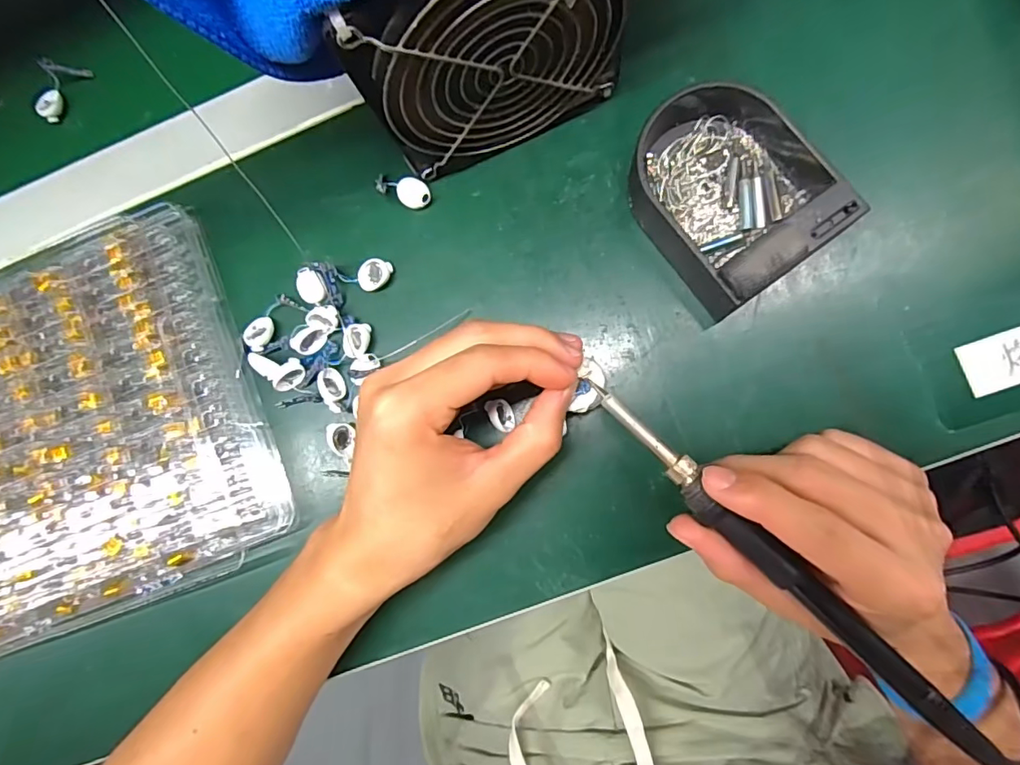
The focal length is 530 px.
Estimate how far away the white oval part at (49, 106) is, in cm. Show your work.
Edges: (49, 89), (49, 123)
Physical size ≈ 2.2 cm
Size in pixels = 123 - 89 = 34 px
Depth = focal length * physical size / size in pixels = 530 * 2.2 / 34 = 34.3 cm
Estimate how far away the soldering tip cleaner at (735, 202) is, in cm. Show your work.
Edges: (662, 102), (793, 269)
Physical size ≈ 10.5 cm
Size in pixels = sqrt((793 - 662)^2 + (269 - 102)^2) = 212 px
Depth = focal length * physical size / size in pixels = 530 * 10.5 / 212 = 26.2 cm
